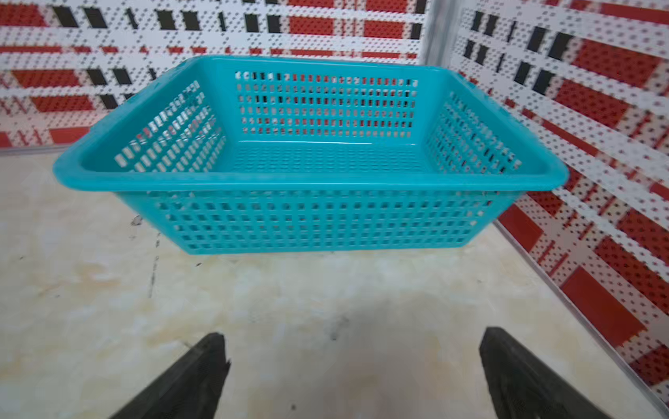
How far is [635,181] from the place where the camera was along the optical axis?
0.214 meters

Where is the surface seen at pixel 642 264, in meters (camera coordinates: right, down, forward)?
(0.268, 0.045, 0.216)

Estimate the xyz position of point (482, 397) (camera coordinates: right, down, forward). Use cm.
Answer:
(10.4, 12.2, 18.2)

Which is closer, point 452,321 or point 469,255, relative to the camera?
point 452,321

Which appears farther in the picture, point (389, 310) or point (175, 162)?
point (175, 162)

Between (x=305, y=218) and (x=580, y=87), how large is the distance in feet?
0.957

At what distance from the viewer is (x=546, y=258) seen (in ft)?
0.983

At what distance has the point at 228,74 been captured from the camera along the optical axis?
0.357m

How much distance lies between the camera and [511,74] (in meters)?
0.316

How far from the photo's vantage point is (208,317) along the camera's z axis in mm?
218

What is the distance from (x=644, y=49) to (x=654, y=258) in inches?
6.28

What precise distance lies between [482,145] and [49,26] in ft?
1.758

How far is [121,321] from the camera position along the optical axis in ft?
0.702

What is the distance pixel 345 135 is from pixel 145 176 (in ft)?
0.968

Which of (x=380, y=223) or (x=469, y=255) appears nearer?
(x=380, y=223)

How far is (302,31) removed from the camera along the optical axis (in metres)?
0.396

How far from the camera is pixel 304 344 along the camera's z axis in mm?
205

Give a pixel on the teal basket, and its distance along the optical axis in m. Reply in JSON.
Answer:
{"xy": [298, 182], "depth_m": 0.177}
